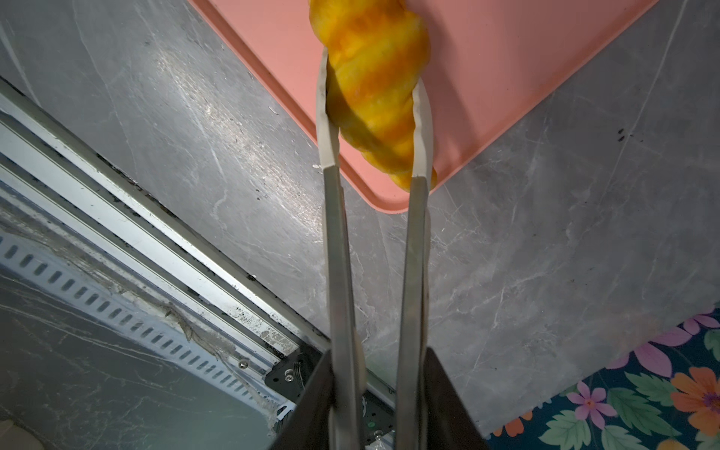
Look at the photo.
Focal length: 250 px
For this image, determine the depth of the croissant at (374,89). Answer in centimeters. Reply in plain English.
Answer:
The croissant at (374,89) appears at a camera distance of 13.6 cm.
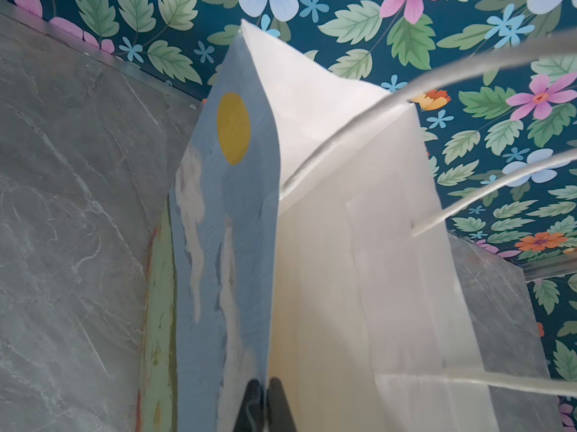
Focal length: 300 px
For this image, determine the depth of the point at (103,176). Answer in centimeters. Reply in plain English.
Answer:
The point at (103,176) appears at a camera distance of 33.1 cm.
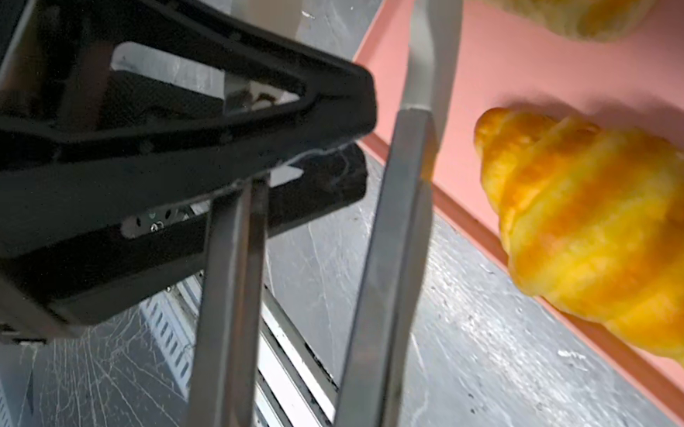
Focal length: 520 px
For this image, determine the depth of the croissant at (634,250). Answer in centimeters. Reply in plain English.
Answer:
The croissant at (634,250) appears at a camera distance of 21.7 cm.
